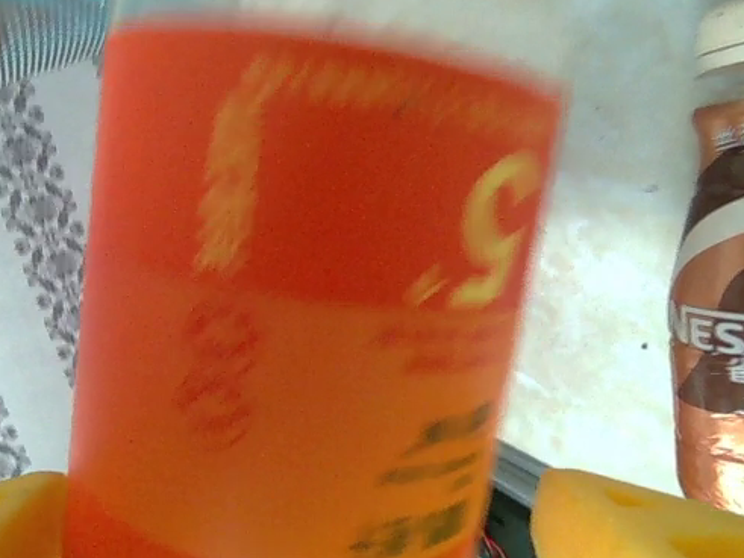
Q1. To push the orange juice bottle at (323, 169) closer to the Nescafe bottle at (728, 276), which way in the camera image should the gripper shove it, left or right?
A1. right

Q2. To swap the places of the orange juice bottle at (323, 169) and the Nescafe bottle at (728, 276), which way in the image must the Nescafe bottle at (728, 276) move, left or right?
A2. left

Q3. When painting this scene from back to front, would the orange juice bottle at (323, 169) be painted before the Nescafe bottle at (728, 276)?
A3. no

